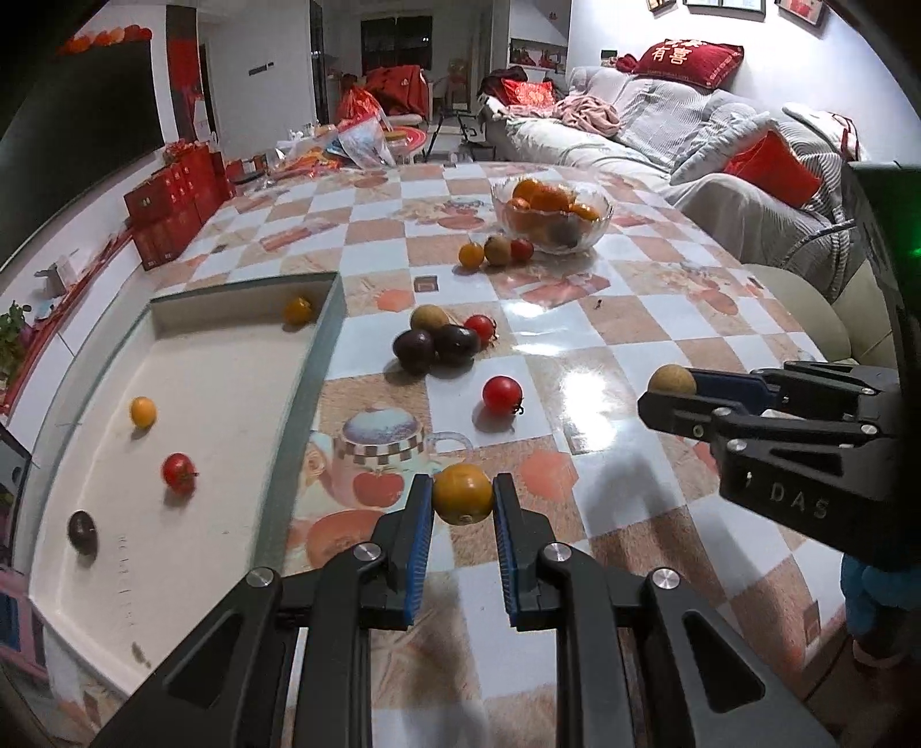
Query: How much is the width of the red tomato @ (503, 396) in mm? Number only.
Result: 22
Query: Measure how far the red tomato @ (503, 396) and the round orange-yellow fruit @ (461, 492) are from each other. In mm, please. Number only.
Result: 89
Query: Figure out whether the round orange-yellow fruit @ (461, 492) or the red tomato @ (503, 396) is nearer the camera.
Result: round orange-yellow fruit
